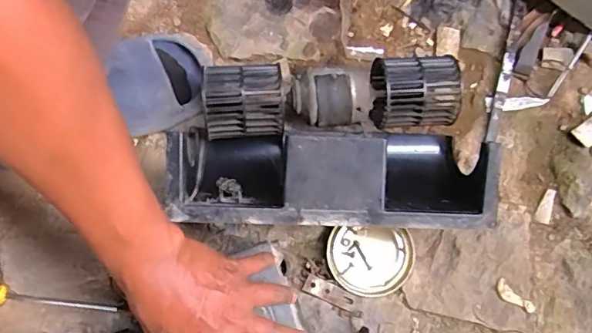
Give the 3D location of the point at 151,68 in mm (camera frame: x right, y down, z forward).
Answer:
(-174, -117, 606)

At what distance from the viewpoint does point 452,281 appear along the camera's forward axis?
60.6cm

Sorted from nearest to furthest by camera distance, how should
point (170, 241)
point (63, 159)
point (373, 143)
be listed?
point (63, 159) → point (170, 241) → point (373, 143)

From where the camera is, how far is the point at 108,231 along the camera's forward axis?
33.6 centimetres

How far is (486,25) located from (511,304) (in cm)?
35.6

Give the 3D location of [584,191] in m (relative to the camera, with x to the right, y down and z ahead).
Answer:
(0.356, 0.031, 0.621)

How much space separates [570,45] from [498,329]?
1.237 ft

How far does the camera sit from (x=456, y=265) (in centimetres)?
60.9

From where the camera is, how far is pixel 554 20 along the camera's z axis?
65.7 centimetres

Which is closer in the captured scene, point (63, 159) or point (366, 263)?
point (63, 159)

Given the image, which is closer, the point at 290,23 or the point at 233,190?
the point at 233,190

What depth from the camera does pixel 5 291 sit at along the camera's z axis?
612 mm

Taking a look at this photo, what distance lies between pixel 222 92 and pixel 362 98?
0.158 metres

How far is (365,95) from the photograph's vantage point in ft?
1.885

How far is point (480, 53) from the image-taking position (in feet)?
2.184

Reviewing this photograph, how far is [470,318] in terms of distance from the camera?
1.979 feet

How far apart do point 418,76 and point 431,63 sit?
2.8cm

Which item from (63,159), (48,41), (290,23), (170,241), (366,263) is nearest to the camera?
(48,41)

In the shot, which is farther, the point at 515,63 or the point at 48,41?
the point at 515,63

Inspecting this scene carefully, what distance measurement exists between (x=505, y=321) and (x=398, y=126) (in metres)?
0.267

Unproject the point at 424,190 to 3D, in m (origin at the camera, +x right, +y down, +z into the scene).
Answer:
(0.149, 0.027, 0.586)

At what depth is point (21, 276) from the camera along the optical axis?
0.617m

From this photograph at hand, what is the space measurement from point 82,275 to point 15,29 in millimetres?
444
